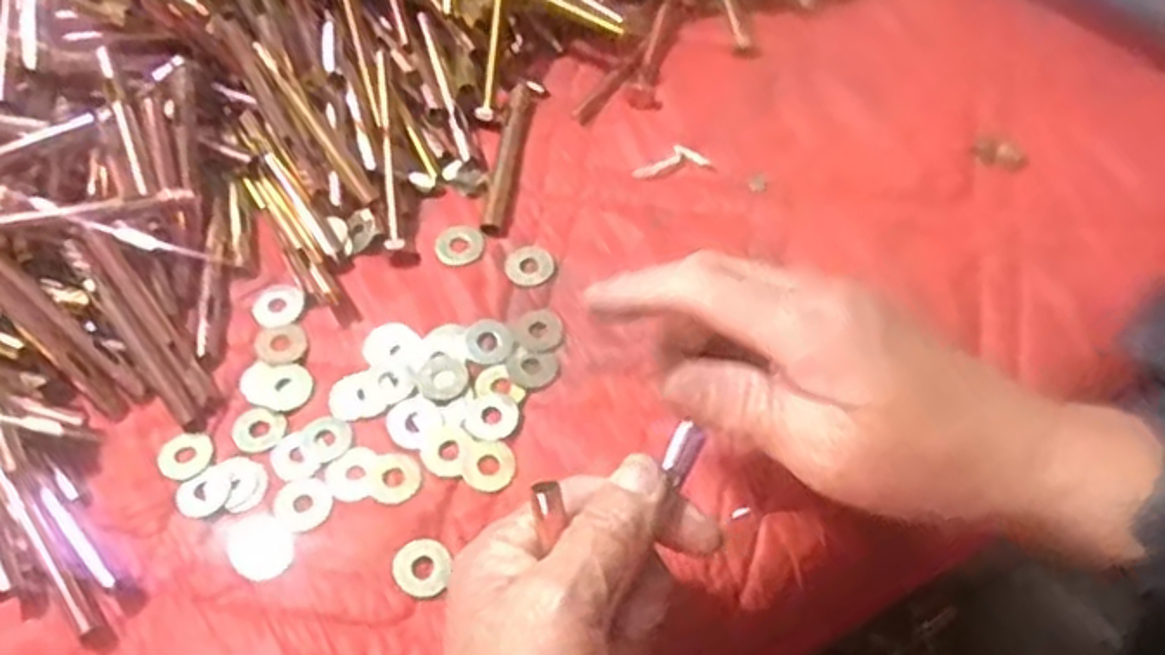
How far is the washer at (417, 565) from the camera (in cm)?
39.3
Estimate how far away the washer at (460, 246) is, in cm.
47.3
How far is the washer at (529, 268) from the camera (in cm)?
46.7
